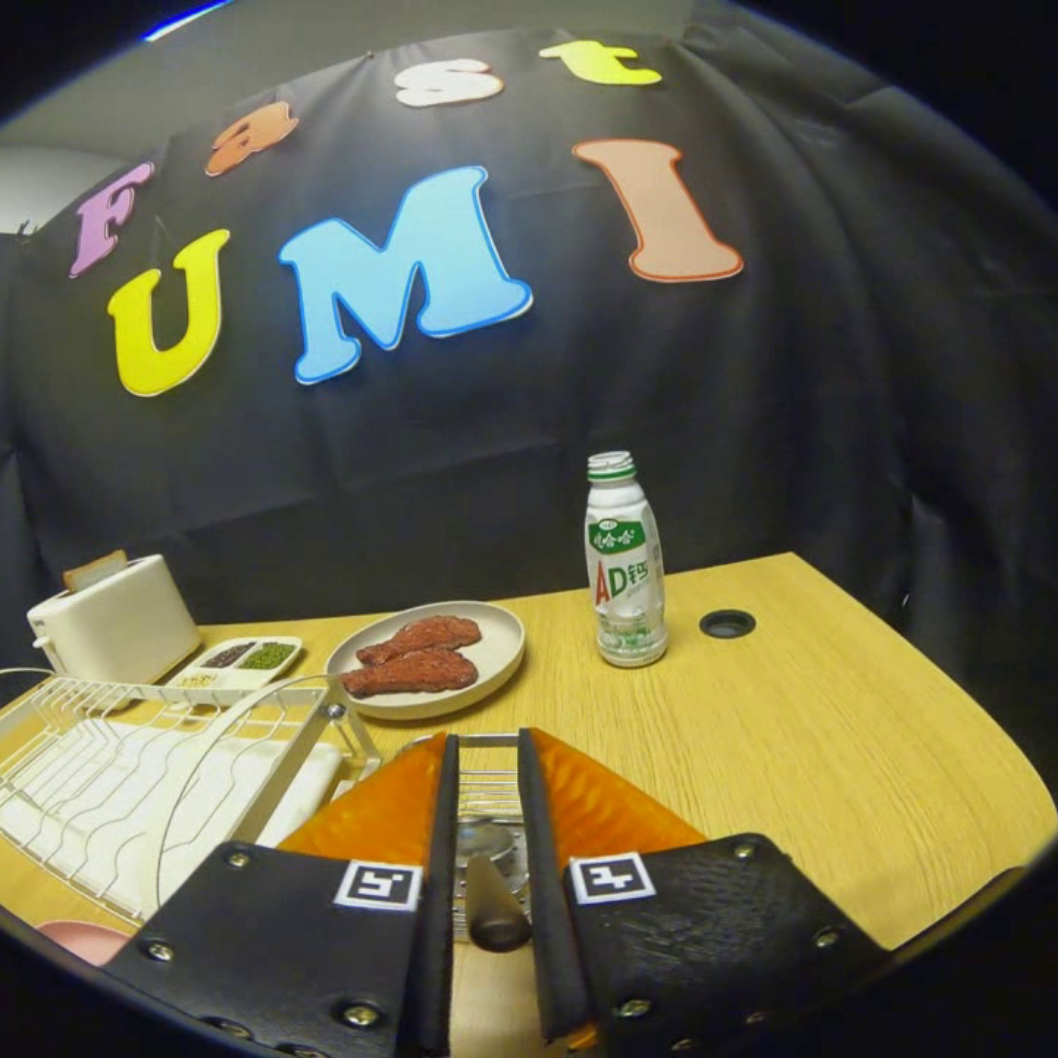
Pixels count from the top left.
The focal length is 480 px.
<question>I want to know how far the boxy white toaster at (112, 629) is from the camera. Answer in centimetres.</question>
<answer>44.9 centimetres.</answer>
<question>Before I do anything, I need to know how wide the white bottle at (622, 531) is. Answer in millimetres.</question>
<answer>59 millimetres.</answer>
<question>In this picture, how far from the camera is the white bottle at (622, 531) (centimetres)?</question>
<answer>34.7 centimetres.</answer>
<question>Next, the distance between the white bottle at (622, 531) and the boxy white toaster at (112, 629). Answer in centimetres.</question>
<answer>57.7 centimetres.</answer>
